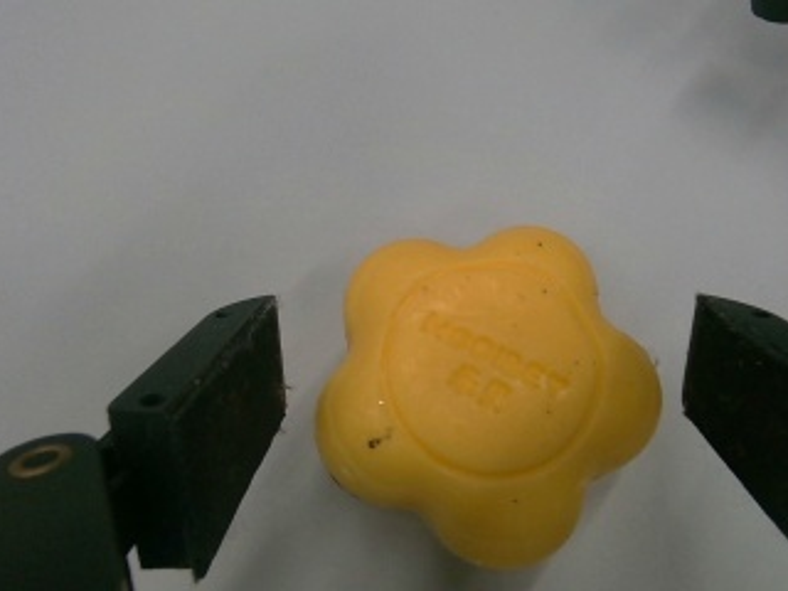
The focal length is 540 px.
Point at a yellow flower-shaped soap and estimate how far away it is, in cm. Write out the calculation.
Position in the image: (491, 397)
Edges: (348, 300), (624, 462)
Apparent size = √((624 - 348)² + (462 - 300)²) = 320 px
Actual size ≈ 5.9 cm
Depth = focal length × actual size / apparent size = 540 × 5.9 / 320 = 10.0 cm
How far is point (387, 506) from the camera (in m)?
0.094
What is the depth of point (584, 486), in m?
0.093
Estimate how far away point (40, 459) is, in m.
0.062
